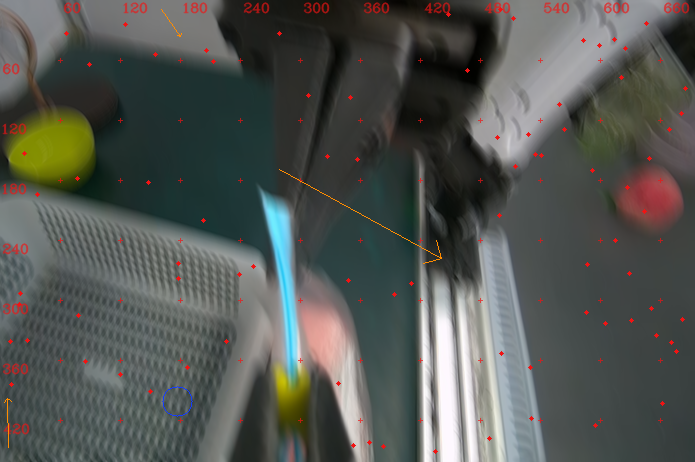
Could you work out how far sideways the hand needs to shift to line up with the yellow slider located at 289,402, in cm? Left by 0.2 cm.
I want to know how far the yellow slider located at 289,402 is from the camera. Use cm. 8.5 cm.
